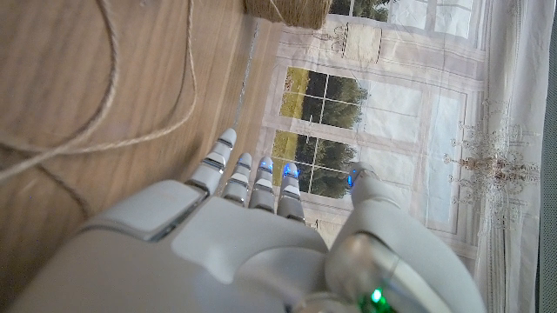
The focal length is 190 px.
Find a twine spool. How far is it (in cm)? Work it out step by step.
Pixel: (302, 12)
Opposite edges: (251, 14), (326, 14)
Size in the image = 326 - 251 = 75 px
Physical size: about 9.8 cm
Depth = focal length * physical size / size in the image = 190 * 9.8 / 75 = 24.8 cm
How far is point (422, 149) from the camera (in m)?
0.57
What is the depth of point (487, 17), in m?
0.61
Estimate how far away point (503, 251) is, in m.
0.54
